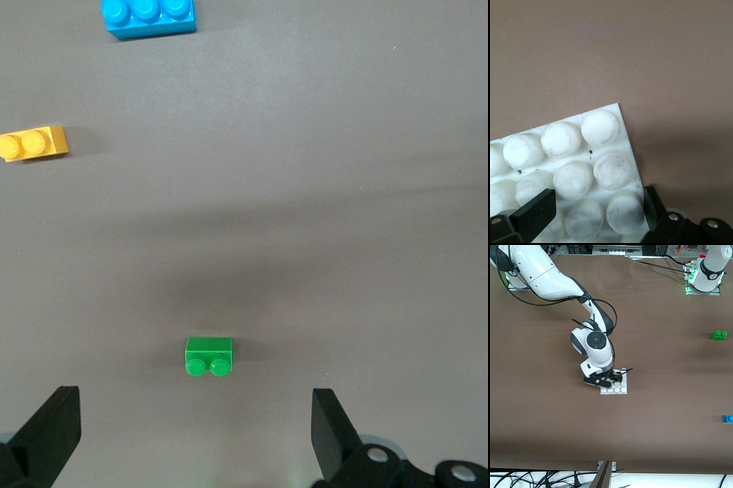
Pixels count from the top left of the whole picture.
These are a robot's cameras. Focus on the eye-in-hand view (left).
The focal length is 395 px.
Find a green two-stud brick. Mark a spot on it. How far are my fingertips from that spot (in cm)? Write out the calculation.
Where the fingertips would meet: at (198, 397), depth ≈ 16.4 cm
Green two-stud brick: at (208, 358), depth ≈ 51.6 cm
Forward = object depth - fingertip depth = 51.6 - 16.4 = 35.2 cm
Right of the fingertips ≈ -0.8 cm
Down from the fingertips ≈ 8.2 cm
Total distance = √(forward² + right² + down²) = √(35.2² + (-0.8)² + 8.2²) = 36.2 cm
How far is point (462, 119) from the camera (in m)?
0.460
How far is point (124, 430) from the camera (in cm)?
61.0
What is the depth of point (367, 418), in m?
0.593
